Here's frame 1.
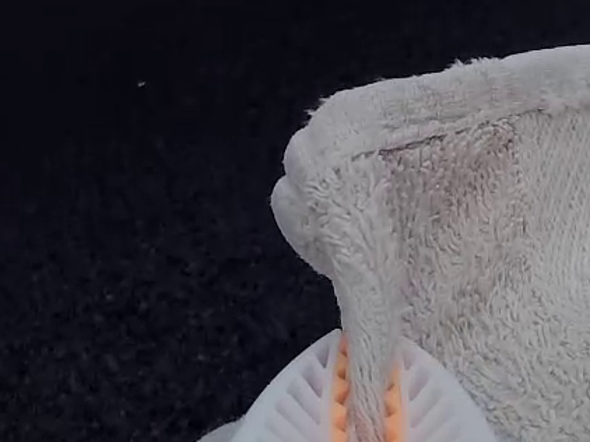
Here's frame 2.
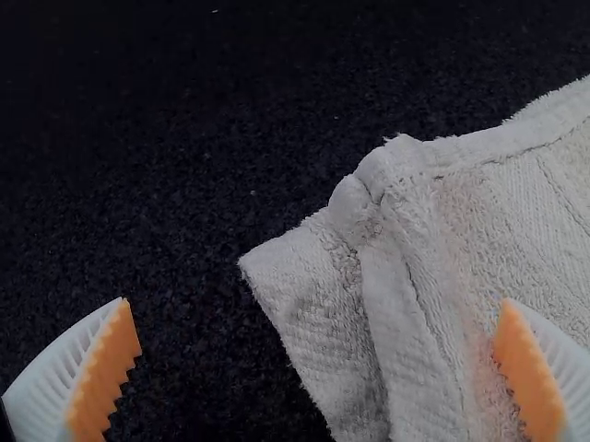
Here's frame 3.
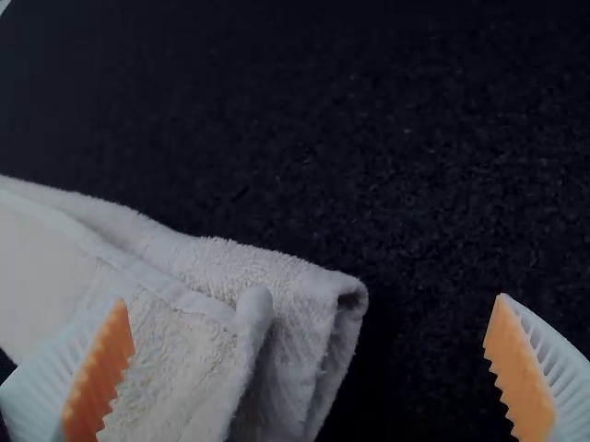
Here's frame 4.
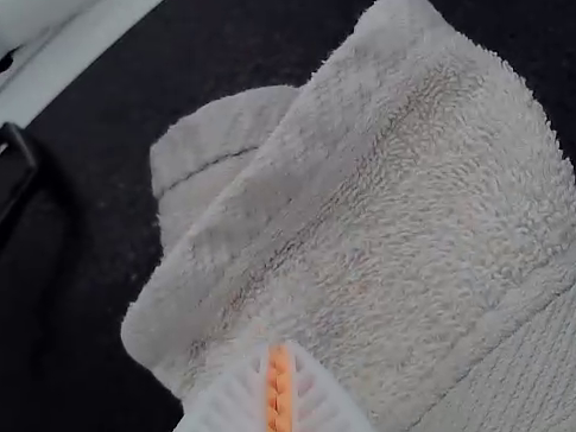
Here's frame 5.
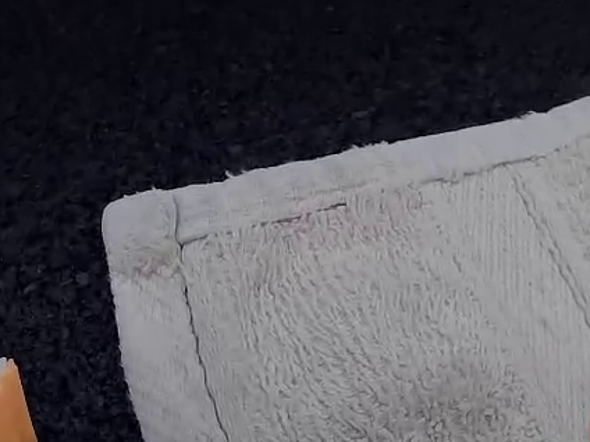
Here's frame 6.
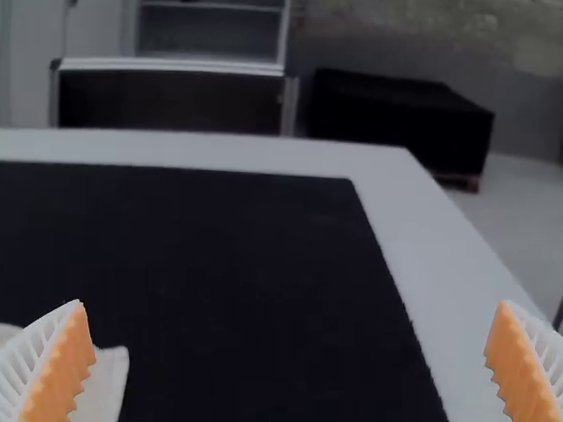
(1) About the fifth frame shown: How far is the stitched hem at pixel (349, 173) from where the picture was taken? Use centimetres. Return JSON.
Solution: {"value_cm": 14.6}
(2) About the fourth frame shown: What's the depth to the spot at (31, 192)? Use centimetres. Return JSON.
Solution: {"value_cm": 32.6}
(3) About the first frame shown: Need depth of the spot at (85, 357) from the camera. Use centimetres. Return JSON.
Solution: {"value_cm": 19.9}
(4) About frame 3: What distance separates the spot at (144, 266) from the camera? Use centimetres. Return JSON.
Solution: {"value_cm": 18.8}
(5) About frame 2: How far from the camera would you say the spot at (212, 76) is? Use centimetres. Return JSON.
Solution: {"value_cm": 18.2}
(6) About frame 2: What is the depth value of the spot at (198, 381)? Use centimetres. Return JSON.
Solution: {"value_cm": 12.9}
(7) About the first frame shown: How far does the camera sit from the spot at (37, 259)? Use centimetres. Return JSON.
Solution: {"value_cm": 21.7}
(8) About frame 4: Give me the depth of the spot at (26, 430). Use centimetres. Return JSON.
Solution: {"value_cm": 25.4}
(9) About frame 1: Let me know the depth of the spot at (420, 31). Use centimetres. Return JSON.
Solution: {"value_cm": 25.6}
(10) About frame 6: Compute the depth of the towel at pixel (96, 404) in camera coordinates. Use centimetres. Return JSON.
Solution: {"value_cm": 36.9}
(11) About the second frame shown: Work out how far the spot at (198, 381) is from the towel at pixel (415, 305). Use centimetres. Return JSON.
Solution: {"value_cm": 6.1}
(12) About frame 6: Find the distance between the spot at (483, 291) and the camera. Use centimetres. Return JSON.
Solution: {"value_cm": 61.4}
